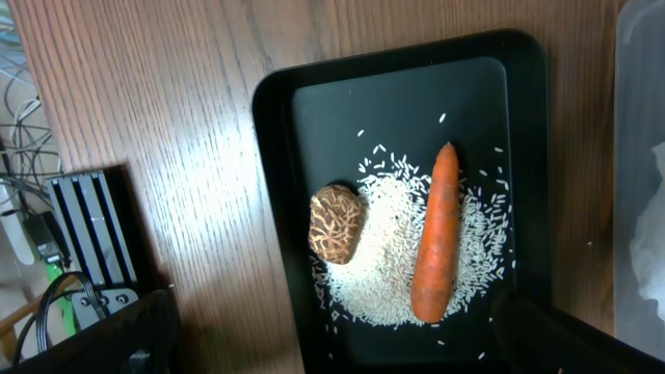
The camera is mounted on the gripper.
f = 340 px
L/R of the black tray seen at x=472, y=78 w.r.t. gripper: right
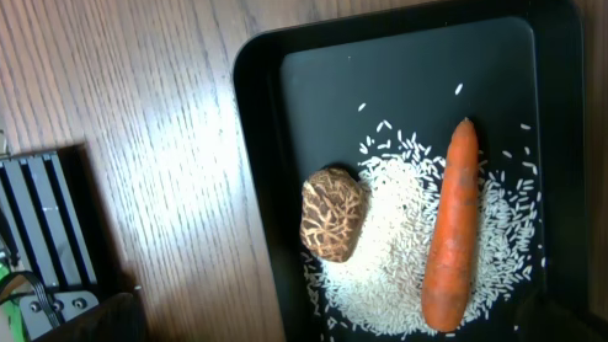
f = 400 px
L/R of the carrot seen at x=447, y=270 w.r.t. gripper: right
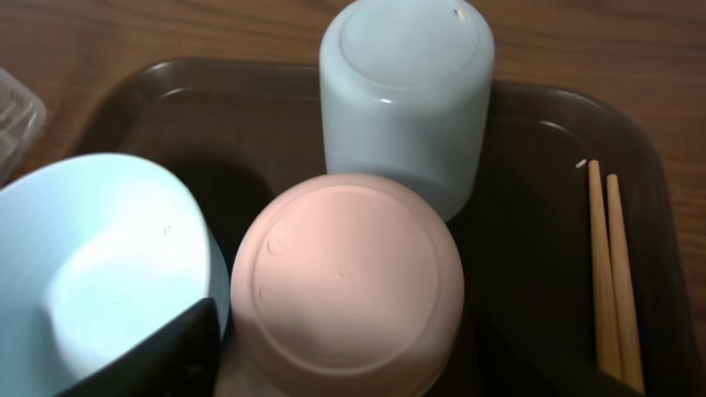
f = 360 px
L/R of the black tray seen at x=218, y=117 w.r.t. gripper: left
